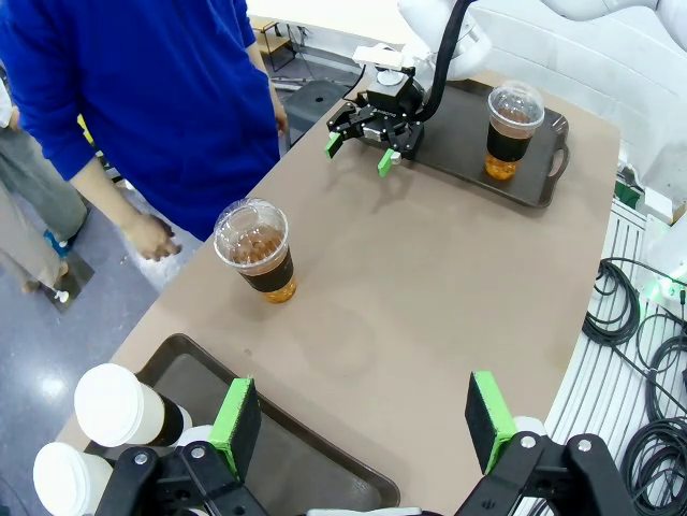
The point at [53, 375] from the point at [290, 23], distance (cm)?
181.7
In terms of distance to the camera, which is greater: the point at [287, 410] or the point at [583, 242]?
point at [583, 242]
what depth is the point at [579, 235] at
I need it in cm.
57.9
Looking at this photo, what's the depth of the point at [395, 248] (cm)?
59.6
